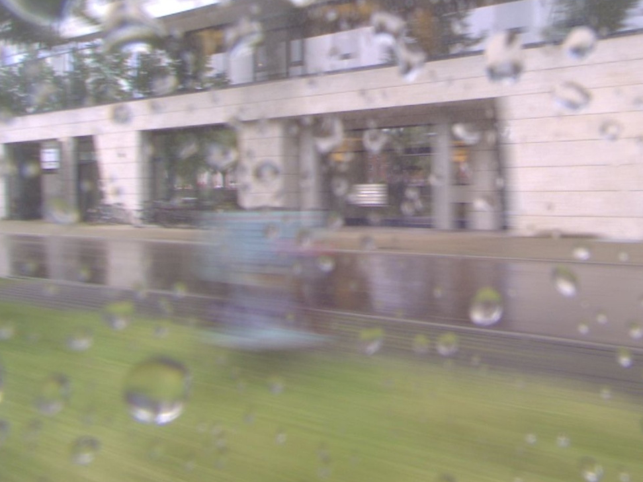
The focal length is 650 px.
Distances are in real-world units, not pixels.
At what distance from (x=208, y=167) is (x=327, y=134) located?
5.07 m

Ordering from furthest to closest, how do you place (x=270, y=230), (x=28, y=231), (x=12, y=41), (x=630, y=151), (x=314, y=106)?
1. (x=28, y=231)
2. (x=314, y=106)
3. (x=630, y=151)
4. (x=12, y=41)
5. (x=270, y=230)

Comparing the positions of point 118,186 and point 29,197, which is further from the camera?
point 29,197

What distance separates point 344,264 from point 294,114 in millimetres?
10215

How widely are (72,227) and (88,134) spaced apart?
664 centimetres

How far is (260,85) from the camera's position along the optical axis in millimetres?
4516

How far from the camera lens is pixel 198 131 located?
25797mm

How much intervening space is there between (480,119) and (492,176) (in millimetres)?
1740

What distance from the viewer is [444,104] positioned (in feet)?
60.5

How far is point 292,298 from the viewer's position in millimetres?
4515

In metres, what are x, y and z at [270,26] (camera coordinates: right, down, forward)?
(-0.34, -1.42, 4.50)

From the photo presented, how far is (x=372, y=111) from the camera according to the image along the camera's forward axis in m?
20.4

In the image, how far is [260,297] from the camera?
449 centimetres

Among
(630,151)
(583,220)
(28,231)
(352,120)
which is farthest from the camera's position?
(28,231)

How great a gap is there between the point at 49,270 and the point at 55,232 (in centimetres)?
1005

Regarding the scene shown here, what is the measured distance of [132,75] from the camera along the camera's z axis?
27.8 meters

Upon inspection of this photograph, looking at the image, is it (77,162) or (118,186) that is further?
(77,162)

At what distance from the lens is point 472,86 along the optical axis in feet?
56.0

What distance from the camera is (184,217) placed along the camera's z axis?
77.4ft

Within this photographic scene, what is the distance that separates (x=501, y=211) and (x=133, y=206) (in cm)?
1557

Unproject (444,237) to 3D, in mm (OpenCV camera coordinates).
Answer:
(3289, -85, 17057)

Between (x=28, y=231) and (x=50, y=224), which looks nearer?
(x=28, y=231)

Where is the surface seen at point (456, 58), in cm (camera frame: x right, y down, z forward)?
(371, -485, 1737)
